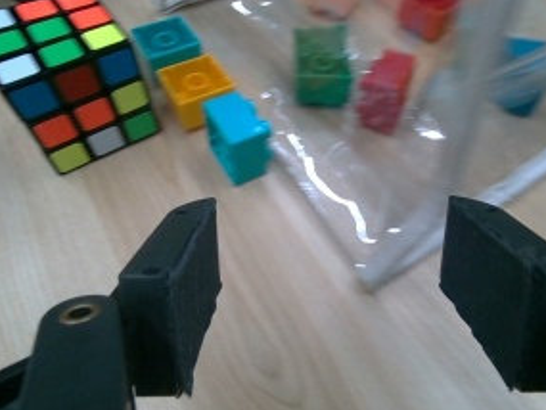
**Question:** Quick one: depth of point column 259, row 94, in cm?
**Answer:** The camera is 25.0 centimeters from point column 259, row 94.

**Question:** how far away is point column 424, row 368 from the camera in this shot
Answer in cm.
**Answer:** Looks like 16.4 centimeters.

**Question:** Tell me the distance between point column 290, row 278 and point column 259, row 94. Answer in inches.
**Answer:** 4.7 inches or so.

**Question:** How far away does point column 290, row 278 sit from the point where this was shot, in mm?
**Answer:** I'd estimate 185 millimeters.

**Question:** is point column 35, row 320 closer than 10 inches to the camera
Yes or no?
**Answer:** Yes

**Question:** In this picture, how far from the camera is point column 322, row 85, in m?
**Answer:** 0.229 meters or so.

